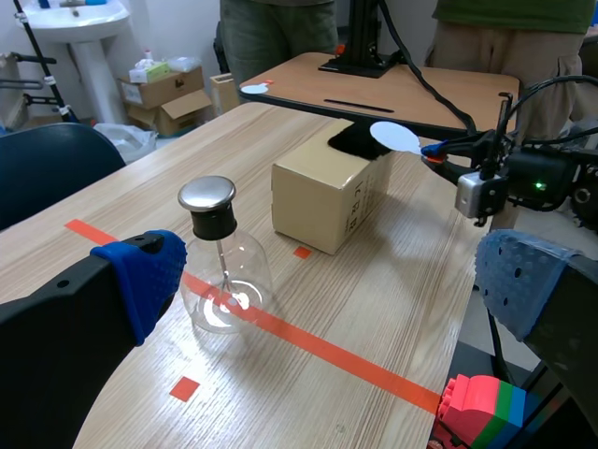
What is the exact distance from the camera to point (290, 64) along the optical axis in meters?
1.14

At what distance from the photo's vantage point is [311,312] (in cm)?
40.8

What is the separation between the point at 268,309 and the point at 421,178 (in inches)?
14.50

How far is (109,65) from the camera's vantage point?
2.17 meters

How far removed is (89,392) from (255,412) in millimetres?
274

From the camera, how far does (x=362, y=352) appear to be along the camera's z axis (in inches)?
14.58

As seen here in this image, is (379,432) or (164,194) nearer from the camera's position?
(379,432)

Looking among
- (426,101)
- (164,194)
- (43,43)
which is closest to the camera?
(164,194)

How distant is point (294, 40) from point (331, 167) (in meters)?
1.01

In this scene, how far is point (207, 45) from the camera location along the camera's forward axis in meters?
2.47

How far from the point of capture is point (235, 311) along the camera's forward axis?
1.213ft

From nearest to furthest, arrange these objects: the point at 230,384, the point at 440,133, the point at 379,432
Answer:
the point at 379,432 → the point at 230,384 → the point at 440,133

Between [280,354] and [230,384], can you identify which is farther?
[280,354]

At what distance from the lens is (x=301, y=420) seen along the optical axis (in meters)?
0.32

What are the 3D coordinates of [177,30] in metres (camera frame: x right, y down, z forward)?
(-0.773, -1.256, 2.264)

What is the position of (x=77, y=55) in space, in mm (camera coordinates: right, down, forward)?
(-1254, -983, 2021)

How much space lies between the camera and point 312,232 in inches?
18.71

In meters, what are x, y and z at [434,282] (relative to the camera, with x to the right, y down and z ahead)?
(0.160, 0.060, 0.442)

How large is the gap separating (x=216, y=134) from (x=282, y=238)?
14.24 inches

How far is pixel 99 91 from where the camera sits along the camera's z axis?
2.12 metres

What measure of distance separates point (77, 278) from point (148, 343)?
1.103ft

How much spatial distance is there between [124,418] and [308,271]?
24.3 cm

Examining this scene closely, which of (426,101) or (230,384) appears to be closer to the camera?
(230,384)
